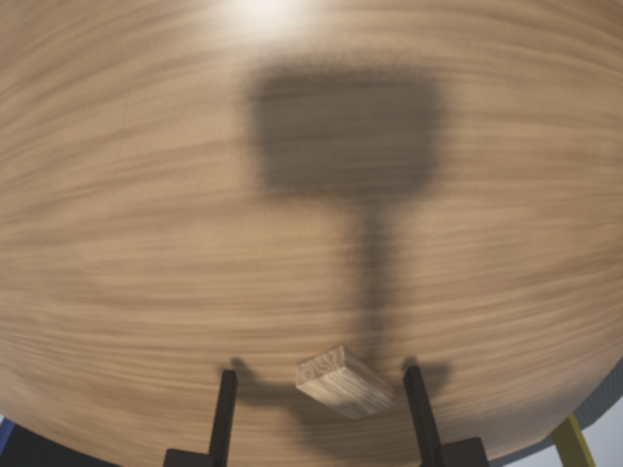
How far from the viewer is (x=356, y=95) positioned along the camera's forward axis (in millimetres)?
63

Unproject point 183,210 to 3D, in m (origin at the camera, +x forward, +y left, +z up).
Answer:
(0.077, 0.034, 0.006)

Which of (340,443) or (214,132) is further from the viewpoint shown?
(340,443)

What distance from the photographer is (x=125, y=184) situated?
7.2 cm

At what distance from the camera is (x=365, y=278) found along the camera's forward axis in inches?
3.53

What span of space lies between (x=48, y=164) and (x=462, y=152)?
118 mm

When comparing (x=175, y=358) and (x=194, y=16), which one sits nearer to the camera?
(x=194, y=16)

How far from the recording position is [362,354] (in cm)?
10.9

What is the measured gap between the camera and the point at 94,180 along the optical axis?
0.07m

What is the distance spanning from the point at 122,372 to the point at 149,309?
0.199ft

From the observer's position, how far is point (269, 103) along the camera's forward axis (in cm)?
6.4

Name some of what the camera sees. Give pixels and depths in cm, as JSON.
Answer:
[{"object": "block", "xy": [344, 384], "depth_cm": 10.1}]

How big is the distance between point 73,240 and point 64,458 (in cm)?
79.5

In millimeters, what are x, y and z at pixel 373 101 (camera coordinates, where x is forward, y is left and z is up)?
(64, -14, 30)

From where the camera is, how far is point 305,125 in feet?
0.22

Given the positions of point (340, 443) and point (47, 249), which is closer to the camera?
point (47, 249)

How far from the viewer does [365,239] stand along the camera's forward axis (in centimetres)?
8.3

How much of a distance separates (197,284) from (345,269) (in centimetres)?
4.6
